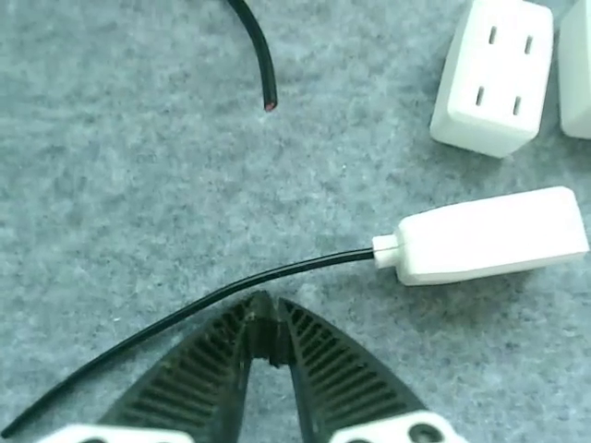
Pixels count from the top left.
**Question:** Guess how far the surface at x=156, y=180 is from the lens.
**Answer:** 14.8 cm

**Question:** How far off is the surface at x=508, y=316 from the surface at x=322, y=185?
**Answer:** 7.5 cm

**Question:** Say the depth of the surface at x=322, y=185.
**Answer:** 14.6 cm

